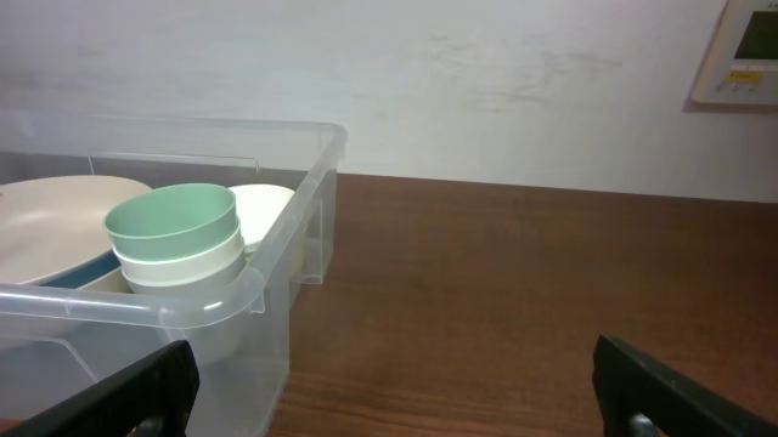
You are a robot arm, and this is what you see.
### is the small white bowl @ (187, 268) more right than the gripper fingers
Nope

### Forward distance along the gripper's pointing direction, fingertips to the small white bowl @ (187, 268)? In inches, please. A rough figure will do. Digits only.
5

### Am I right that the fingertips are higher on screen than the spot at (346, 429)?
Yep

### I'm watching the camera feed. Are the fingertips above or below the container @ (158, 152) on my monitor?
Below

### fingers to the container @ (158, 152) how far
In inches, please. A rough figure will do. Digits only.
17

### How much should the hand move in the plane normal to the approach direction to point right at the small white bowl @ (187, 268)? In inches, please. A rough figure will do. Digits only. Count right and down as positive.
(-5, 2)

